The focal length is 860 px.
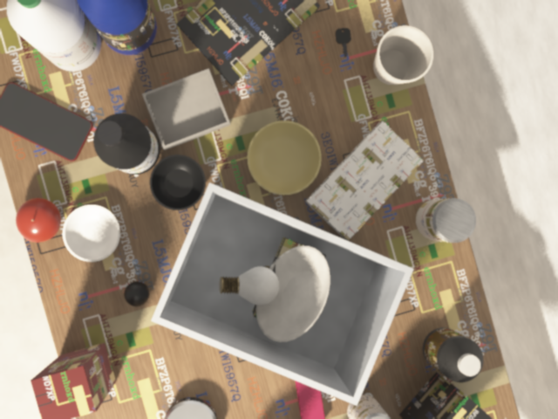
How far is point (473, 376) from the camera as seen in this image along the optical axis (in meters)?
1.28

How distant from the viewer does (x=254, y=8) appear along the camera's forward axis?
1363 millimetres

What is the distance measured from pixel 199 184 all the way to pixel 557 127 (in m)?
0.54

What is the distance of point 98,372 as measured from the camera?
124.9 centimetres

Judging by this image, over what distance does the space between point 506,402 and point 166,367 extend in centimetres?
55.3

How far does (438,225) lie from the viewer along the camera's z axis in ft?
4.17

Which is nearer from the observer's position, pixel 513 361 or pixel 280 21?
pixel 280 21

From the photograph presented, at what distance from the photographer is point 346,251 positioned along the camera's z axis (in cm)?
138.1

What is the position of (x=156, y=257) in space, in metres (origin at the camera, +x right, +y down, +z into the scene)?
(-0.195, 0.077, 1.367)

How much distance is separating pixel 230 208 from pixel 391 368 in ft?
1.20

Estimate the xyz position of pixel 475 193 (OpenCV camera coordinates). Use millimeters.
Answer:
(389, -32, 1702)

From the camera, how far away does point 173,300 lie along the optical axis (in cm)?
136.5

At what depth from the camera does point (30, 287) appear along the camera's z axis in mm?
2257

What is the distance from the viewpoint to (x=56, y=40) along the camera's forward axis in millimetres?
1138

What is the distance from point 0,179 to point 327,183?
1.21 meters

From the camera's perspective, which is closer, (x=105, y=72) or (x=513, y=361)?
(x=105, y=72)

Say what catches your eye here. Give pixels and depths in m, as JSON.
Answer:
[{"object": "box", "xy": [74, 383], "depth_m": 1.158}, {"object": "tray", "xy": [186, 109], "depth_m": 1.367}, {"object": "bowl", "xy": [91, 233], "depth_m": 1.357}, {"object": "ball", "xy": [136, 293], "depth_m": 1.325}]

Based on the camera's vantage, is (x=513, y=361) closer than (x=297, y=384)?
No
